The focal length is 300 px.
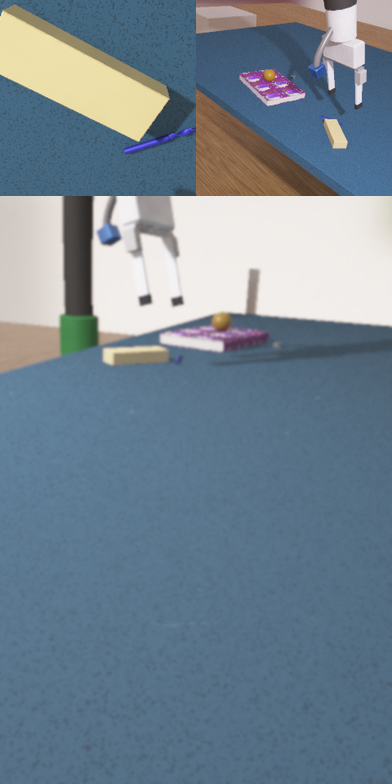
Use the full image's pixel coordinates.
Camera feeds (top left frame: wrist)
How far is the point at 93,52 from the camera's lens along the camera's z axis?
0.168 meters

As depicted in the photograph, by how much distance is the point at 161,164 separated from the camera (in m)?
0.210

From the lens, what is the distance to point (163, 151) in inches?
8.06

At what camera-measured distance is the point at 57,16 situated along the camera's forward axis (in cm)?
17.2

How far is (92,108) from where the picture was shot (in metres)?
0.173
